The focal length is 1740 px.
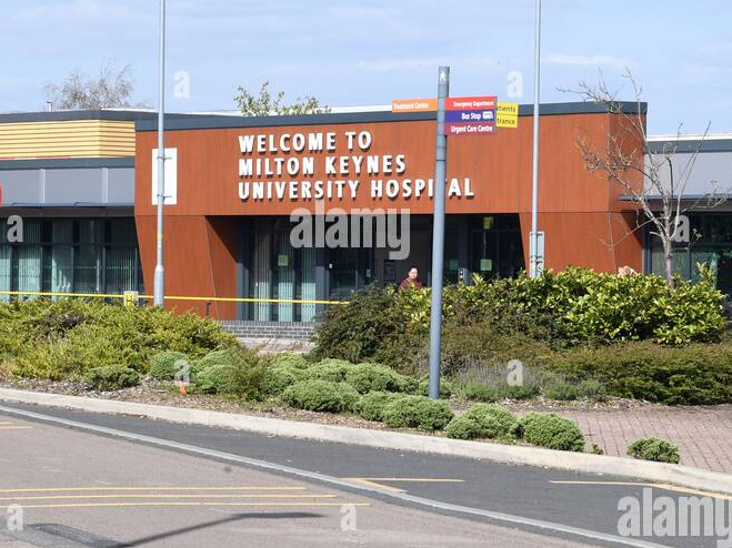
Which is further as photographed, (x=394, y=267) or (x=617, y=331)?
(x=394, y=267)

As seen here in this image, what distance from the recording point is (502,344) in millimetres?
22998

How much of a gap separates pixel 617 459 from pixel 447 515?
305 centimetres

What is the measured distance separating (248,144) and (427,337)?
21.9 metres

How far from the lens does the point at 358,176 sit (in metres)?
42.8

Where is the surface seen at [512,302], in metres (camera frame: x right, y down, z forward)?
(2.07, 0.40, 24.57)

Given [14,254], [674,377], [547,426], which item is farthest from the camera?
[14,254]

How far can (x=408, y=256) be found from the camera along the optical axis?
1733 inches

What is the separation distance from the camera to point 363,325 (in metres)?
23.8

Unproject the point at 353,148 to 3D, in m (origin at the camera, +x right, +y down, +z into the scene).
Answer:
(-0.30, -3.10, 42.79)

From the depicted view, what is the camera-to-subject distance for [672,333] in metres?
23.6

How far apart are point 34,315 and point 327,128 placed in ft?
59.7

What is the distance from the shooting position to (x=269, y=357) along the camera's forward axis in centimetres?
2225

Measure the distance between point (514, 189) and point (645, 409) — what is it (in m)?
19.7

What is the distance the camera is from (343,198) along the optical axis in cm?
4310

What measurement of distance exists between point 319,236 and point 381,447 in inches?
1058

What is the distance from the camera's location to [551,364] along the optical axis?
2233cm

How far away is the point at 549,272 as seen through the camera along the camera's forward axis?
2471 centimetres

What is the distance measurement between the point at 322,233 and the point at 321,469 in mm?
28617

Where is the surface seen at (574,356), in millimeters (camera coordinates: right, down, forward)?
(2697, 1069, 22475)

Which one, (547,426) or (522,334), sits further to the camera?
(522,334)

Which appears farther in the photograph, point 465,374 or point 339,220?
point 339,220

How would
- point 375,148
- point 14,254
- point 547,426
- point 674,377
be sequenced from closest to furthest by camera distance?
point 547,426, point 674,377, point 375,148, point 14,254
